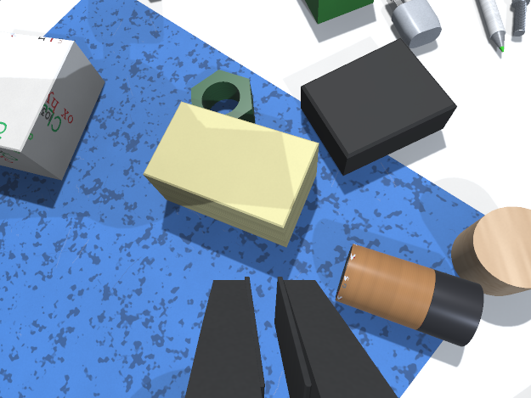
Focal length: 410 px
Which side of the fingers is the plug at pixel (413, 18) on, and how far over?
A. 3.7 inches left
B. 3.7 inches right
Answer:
B
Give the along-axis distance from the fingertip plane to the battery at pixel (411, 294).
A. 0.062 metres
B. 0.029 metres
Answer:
A
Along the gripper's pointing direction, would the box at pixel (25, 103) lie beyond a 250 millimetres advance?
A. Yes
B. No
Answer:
B
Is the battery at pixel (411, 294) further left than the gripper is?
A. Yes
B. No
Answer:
B
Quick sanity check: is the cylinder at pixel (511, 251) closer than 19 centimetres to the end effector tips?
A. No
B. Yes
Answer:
B
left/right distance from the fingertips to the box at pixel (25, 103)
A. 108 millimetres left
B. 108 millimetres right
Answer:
A
